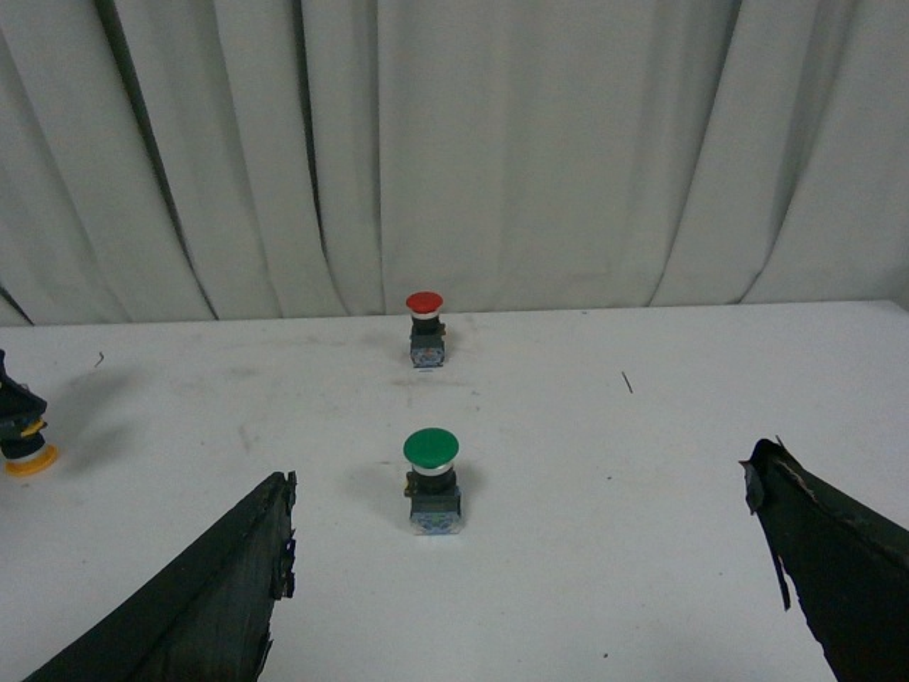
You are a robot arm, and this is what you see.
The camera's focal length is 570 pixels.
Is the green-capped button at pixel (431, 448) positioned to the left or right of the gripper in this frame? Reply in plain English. Relative to the gripper, the green-capped button at pixel (431, 448) is on the left.
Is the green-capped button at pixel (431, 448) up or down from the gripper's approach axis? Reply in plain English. In the tool frame, the vertical direction toward the green-capped button at pixel (431, 448) is down.
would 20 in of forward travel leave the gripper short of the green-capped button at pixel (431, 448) No
